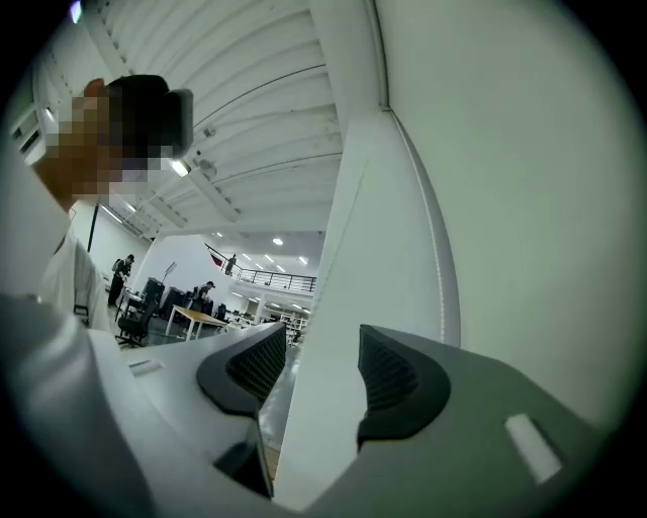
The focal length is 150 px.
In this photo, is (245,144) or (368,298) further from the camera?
(245,144)

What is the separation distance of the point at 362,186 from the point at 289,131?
4.012 feet

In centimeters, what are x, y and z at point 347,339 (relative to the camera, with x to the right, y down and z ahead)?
(2.8, 10.0, 17.1)

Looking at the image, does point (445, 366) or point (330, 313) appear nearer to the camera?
point (445, 366)

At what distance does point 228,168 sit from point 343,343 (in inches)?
78.95

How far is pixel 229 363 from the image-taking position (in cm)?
4.5

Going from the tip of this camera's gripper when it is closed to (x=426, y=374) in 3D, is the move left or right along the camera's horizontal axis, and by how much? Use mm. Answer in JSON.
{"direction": "right", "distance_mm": 42}

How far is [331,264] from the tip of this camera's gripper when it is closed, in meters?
0.13

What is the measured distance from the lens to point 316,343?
177 mm

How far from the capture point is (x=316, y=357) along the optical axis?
6.63 inches

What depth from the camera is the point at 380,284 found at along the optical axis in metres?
0.20

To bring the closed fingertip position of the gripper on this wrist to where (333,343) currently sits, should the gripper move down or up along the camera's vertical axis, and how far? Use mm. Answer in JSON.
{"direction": "down", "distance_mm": 54}

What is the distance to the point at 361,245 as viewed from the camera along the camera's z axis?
0.23m

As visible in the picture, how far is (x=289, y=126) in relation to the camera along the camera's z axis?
3.286ft

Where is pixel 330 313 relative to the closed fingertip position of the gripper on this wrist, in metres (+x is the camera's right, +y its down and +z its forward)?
(0.015, 0.021, 0.088)

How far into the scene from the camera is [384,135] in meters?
0.39

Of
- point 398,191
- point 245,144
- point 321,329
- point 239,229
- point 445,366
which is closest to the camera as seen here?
point 445,366

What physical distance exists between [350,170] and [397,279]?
27.5cm

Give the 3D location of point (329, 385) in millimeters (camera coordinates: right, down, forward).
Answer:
(6, 154, 150)

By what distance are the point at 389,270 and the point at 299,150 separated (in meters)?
1.42

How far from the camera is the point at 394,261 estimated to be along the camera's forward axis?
204 millimetres

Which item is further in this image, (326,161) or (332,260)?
(326,161)

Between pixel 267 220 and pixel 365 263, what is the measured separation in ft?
6.51

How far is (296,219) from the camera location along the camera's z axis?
6.053 feet

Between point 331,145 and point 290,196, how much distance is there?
790 millimetres

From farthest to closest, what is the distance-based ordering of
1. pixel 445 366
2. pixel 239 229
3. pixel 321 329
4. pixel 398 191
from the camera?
1. pixel 239 229
2. pixel 398 191
3. pixel 321 329
4. pixel 445 366

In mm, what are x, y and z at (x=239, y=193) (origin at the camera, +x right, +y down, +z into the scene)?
(-1122, -840, 1779)
